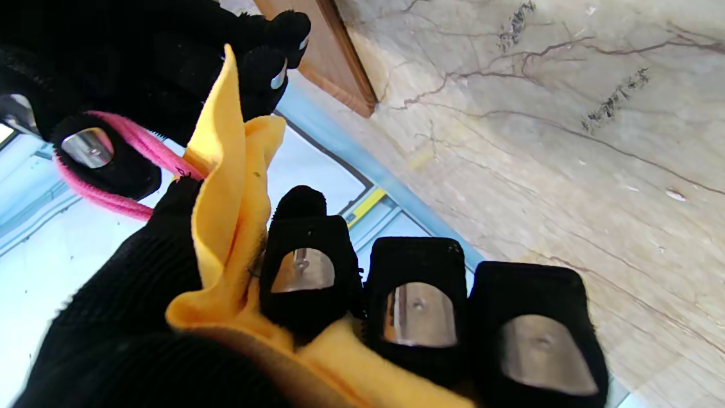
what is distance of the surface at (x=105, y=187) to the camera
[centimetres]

It's about 10.5 cm away.

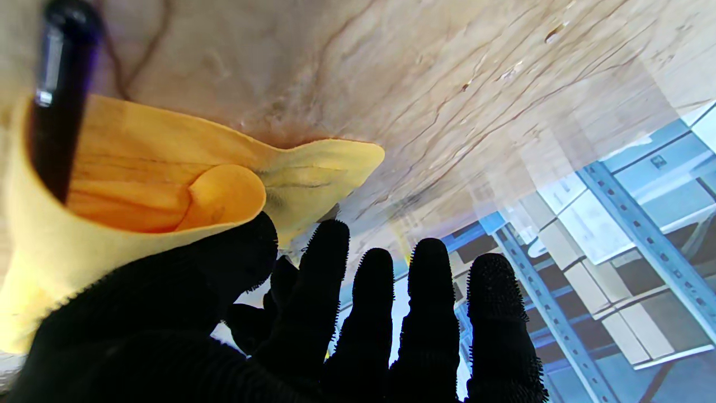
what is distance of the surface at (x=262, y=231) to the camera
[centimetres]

It's about 7.5 cm away.

